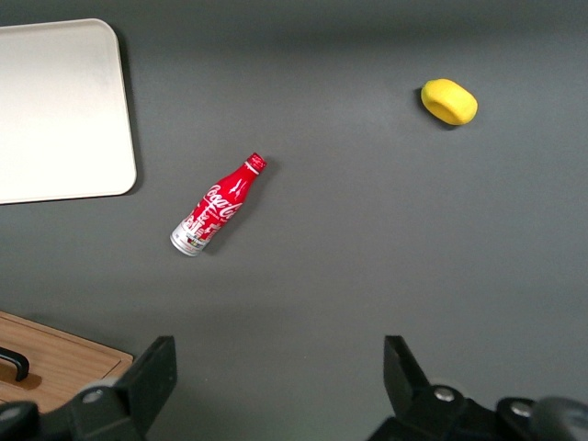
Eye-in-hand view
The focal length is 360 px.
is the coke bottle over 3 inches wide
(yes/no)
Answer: no
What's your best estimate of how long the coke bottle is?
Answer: 7.4 inches
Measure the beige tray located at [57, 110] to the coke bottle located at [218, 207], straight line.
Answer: 12.5 inches
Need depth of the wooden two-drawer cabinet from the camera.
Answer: 21.2 inches
